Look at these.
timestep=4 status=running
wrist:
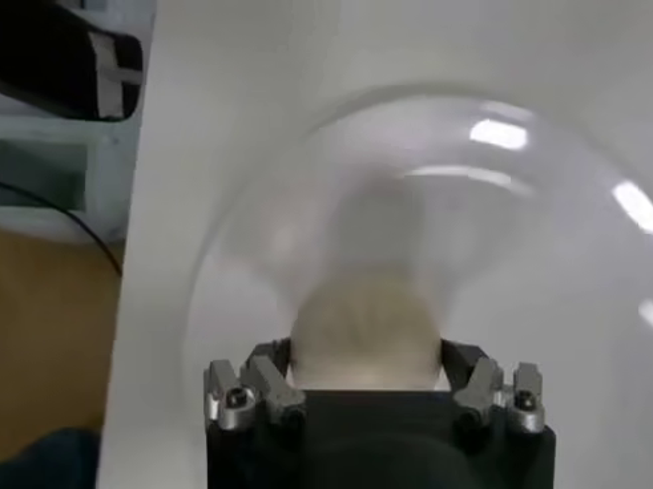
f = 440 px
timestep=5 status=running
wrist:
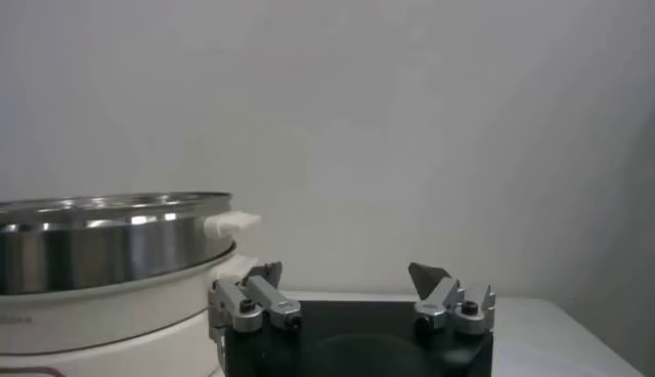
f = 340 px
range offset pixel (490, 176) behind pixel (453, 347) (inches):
21
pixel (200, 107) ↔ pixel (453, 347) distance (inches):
29
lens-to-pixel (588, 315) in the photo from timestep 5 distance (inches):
26
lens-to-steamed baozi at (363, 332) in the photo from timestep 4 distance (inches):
9
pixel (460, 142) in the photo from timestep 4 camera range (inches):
11
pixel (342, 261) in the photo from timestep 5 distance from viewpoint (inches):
28
